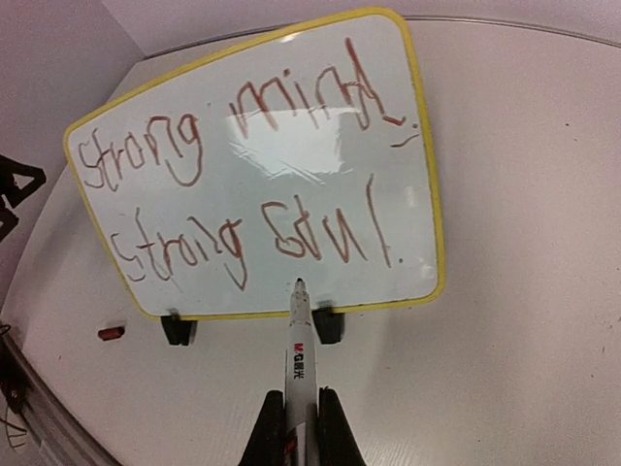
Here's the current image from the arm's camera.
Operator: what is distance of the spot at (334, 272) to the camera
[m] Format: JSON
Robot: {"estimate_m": 0.247}
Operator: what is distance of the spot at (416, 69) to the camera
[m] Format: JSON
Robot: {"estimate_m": 0.163}
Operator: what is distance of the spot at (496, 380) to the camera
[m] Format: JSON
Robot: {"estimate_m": 0.216}
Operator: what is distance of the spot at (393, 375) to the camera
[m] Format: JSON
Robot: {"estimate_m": 0.247}
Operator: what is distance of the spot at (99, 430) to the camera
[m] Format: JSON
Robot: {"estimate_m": 0.313}
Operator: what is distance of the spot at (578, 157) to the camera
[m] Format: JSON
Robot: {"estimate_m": 0.257}
